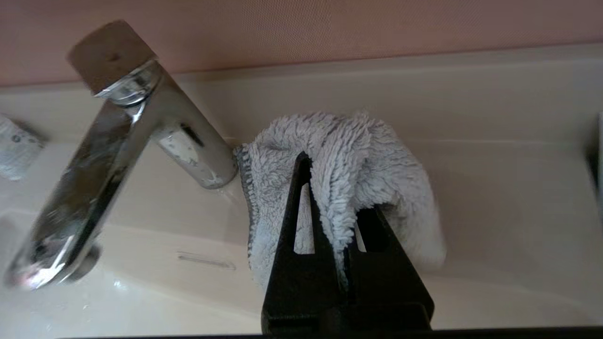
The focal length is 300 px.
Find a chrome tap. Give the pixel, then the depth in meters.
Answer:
(122, 146), 0.181 meters

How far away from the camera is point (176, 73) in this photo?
10.31 inches

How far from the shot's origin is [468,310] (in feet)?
0.605

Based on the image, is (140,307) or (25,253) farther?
(140,307)

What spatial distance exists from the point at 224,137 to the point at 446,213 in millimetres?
202

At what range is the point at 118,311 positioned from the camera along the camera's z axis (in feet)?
1.176

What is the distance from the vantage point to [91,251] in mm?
163

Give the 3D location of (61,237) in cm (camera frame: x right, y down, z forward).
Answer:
(-12.1, 3.3, 15.1)

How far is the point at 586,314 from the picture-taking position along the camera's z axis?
0.546ft

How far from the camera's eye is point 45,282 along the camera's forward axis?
0.149 meters

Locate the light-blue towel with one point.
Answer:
(348, 160)

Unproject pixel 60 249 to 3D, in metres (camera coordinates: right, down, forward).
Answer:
(-0.120, 0.039, 0.148)

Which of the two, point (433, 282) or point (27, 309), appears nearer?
point (433, 282)

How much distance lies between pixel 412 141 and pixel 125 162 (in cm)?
20.6

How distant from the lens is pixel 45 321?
0.354m

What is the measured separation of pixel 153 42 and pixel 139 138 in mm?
93

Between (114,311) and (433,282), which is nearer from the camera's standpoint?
(433,282)

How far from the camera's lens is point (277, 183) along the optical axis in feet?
0.426

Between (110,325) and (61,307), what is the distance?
0.218 ft
